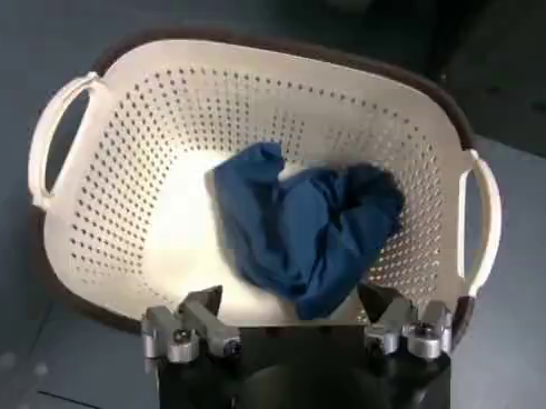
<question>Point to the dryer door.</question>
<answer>I can't spot any dryer door.</answer>
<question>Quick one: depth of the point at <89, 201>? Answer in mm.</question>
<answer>I'd estimate 401 millimetres.</answer>
